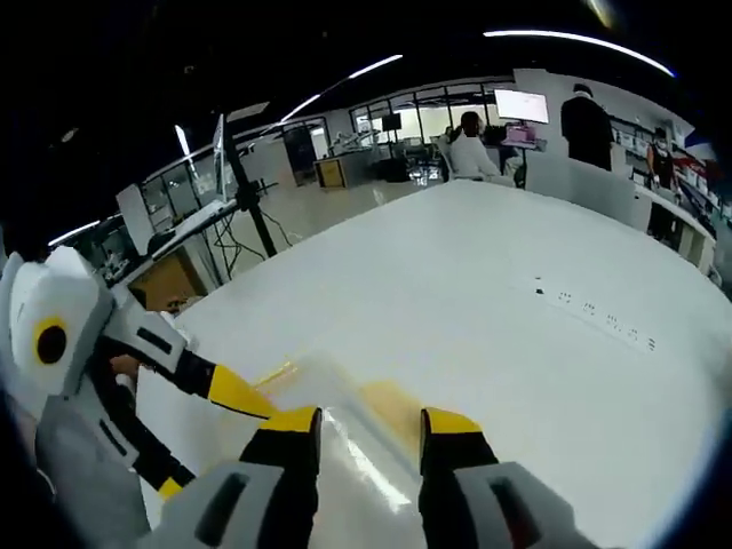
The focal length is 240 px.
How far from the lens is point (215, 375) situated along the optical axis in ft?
0.343

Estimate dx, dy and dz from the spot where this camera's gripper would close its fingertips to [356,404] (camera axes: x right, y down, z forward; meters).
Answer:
(-0.021, 0.048, 0.079)

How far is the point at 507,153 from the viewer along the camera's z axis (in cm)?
269.1

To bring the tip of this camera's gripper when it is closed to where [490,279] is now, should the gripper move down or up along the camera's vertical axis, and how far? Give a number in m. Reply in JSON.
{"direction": "up", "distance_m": 0.074}

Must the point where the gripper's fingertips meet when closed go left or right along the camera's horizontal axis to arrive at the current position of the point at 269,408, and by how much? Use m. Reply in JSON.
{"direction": "left", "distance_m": 0.065}

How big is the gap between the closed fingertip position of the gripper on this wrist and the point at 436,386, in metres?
0.099

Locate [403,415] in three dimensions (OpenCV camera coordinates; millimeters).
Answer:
(31, 106, 188)

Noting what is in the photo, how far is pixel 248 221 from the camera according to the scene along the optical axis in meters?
3.725

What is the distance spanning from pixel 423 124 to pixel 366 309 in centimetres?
548.6

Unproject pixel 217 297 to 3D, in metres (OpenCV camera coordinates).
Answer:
(-0.306, 0.010, 0.426)

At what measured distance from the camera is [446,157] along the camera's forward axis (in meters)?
1.817

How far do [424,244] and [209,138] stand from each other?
216.77 inches

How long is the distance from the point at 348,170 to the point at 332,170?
0.337 meters

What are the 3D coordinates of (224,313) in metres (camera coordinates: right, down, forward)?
(-0.251, 0.037, 0.371)

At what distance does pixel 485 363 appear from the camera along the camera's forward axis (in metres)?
0.212

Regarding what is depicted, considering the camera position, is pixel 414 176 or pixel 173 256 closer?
pixel 173 256

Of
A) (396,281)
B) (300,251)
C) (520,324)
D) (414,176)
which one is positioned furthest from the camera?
(414,176)

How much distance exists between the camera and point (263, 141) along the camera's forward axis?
177.81 inches

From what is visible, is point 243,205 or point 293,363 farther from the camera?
point 243,205

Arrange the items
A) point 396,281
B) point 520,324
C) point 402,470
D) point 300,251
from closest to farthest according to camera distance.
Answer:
1. point 402,470
2. point 520,324
3. point 396,281
4. point 300,251

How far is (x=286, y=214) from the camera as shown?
3562 mm

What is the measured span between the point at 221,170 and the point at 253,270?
0.267 metres

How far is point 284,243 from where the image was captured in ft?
8.436

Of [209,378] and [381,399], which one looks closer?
[209,378]

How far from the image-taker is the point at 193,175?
12.253ft

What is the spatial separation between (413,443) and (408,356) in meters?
0.094

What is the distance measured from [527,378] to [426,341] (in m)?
0.117
